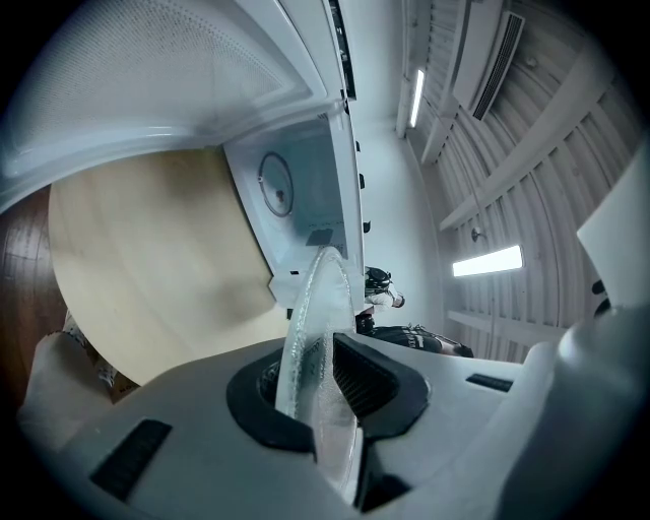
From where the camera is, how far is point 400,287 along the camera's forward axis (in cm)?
274.0

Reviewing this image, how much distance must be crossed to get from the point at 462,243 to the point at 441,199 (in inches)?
42.00

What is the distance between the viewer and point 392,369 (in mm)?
61

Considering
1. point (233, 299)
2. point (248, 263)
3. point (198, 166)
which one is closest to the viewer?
point (198, 166)

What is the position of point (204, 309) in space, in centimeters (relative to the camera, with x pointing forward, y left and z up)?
(21.1, 20.0, -8.0)

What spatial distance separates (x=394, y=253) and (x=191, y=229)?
3.081 meters

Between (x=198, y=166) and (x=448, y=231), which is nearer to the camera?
(x=198, y=166)

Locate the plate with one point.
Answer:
[313, 326]

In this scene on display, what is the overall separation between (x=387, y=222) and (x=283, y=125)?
10.173 feet

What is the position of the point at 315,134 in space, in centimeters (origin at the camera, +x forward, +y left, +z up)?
(36.4, 2.8, 36.0)

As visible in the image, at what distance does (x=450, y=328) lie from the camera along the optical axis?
240.8 cm

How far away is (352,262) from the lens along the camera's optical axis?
0.332 meters

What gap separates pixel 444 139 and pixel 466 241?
6.915ft

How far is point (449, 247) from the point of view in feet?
8.540

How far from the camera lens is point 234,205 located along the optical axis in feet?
0.942

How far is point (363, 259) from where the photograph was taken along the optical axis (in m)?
0.320

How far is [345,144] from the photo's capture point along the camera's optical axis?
0.203 m

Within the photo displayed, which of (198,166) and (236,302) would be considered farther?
(236,302)
